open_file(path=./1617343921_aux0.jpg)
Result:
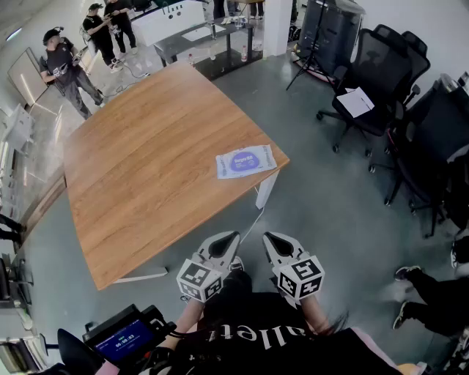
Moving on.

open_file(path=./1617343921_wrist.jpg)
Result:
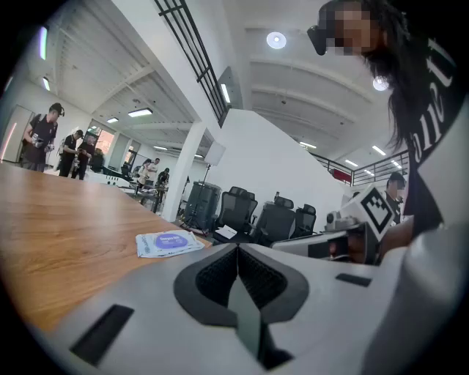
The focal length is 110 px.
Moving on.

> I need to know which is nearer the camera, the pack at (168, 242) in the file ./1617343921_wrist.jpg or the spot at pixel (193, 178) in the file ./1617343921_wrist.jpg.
the pack at (168, 242) in the file ./1617343921_wrist.jpg
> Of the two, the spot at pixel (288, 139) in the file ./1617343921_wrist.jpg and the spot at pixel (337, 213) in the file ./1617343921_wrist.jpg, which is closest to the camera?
the spot at pixel (337, 213) in the file ./1617343921_wrist.jpg
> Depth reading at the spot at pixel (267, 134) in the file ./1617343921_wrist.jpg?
288 cm
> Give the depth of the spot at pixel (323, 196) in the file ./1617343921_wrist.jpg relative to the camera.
248 cm
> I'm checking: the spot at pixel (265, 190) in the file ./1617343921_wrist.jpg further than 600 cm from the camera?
no
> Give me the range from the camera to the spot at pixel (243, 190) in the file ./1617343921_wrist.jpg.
194 cm
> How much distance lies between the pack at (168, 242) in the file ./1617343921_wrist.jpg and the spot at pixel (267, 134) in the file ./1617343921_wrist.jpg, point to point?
327 cm
